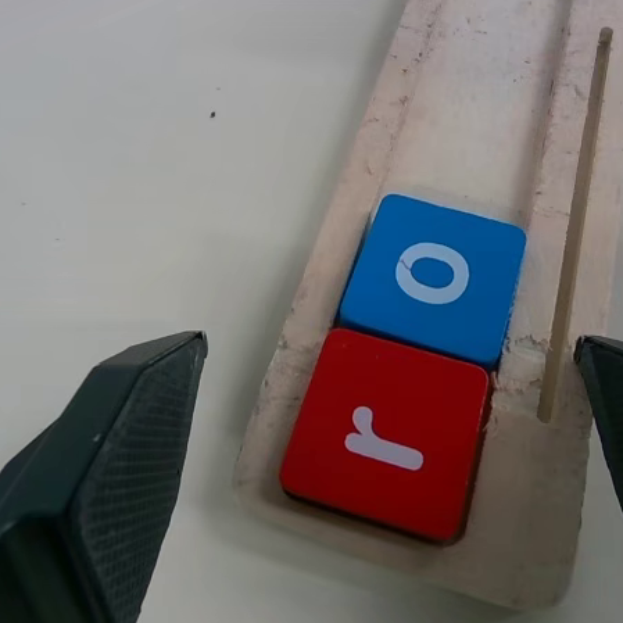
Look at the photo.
Quick check: width of the blue block at (432, 283)? (Unit: cm)
3.1
From where this photo was taken, how far away is the blue block at (432, 283)? (Unit: cm)
10.6
